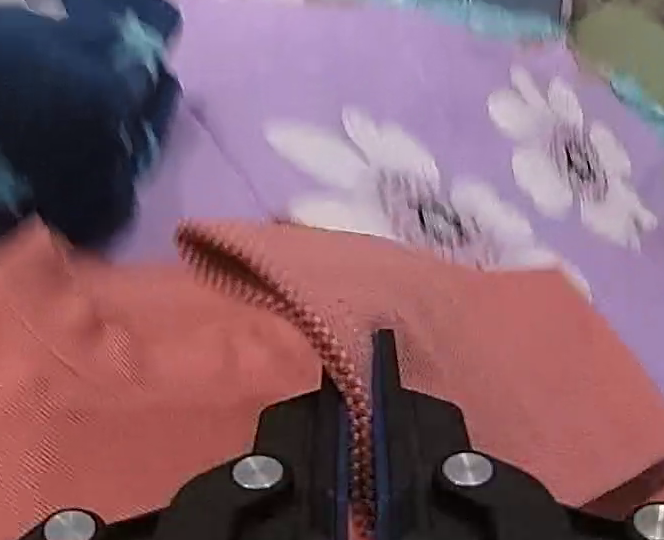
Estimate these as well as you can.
How far off is the surface at (133, 0) from whoever took this picture in millimeters?

Estimated at 328 mm.

What's the distance from my viewpoint to the surface at (1, 86) in millimeters?

Roughly 209 mm from the viewpoint.

How far is the surface at (22, 130) from where the picture was taken in millimeters?

Looks like 214 mm.

From the camera, how far is the surface at (163, 457) in millimeters?

Approximately 208 mm.

